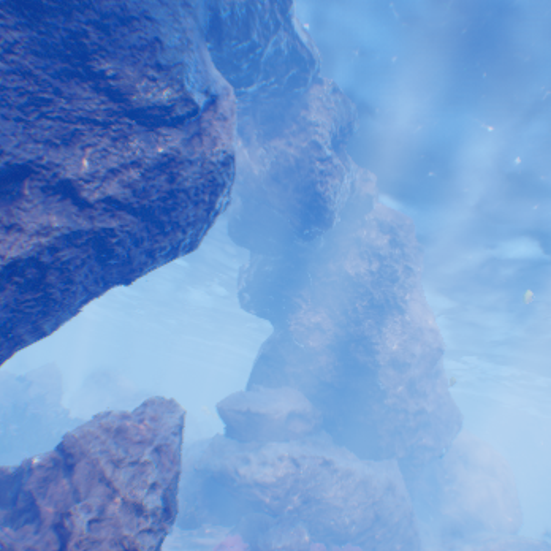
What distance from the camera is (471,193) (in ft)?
54.9

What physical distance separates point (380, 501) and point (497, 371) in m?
25.5

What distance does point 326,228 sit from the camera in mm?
14919

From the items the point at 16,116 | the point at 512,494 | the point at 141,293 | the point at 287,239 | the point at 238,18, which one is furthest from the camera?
the point at 141,293

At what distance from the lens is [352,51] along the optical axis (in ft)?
41.9

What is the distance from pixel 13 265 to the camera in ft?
21.7

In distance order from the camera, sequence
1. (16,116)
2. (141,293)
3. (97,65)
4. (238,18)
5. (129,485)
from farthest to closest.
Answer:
(141,293) > (238,18) > (129,485) > (97,65) > (16,116)

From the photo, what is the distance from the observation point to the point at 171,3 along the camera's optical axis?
758 cm

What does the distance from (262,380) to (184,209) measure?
44.3 ft

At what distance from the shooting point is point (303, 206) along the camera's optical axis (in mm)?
14224

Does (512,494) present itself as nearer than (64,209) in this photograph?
No

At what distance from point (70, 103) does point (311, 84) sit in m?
7.34

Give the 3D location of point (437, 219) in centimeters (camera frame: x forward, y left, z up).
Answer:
(1897, -629, 213)

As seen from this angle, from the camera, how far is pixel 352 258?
18.4 m

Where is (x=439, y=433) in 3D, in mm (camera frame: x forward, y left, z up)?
(21883, -7516, -7200)

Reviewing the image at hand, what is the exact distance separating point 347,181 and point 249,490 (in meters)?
10.0

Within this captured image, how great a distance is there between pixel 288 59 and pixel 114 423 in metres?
8.57

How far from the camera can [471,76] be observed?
1221cm

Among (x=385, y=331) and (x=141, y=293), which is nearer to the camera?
(x=385, y=331)

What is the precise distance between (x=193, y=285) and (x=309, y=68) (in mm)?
27707

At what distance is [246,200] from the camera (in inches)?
640

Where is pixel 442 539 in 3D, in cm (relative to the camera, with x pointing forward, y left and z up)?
(2335, -829, -1305)

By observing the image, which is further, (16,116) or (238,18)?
(238,18)
